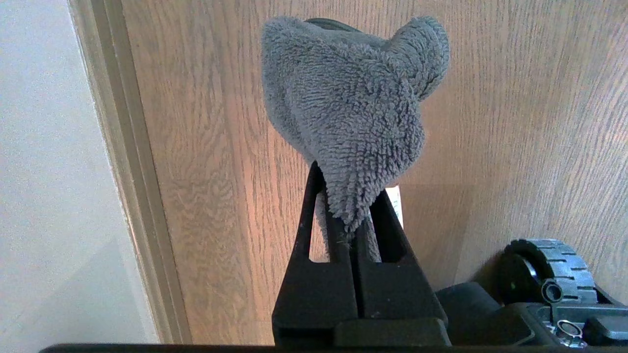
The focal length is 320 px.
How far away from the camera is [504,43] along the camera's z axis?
41.7 centimetres

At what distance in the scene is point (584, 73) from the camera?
0.43m

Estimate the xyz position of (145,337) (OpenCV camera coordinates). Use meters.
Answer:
(-0.271, 0.250, 0.510)

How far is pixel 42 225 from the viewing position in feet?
1.03

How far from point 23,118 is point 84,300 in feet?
0.72

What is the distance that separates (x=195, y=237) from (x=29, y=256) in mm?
252

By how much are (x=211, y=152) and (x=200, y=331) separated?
1.243ft

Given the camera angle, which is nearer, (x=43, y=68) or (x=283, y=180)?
(x=43, y=68)

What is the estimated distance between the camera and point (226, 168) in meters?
0.49

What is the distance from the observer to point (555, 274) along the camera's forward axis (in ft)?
1.40

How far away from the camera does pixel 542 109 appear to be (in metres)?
0.45

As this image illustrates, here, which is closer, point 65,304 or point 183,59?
point 65,304

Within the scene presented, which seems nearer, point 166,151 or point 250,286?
point 166,151

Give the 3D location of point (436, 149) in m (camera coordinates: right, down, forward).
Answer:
(0.184, -0.049, 0.479)

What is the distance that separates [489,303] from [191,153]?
486mm

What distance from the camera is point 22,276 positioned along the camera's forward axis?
29.7 cm

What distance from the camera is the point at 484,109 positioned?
45.3 cm
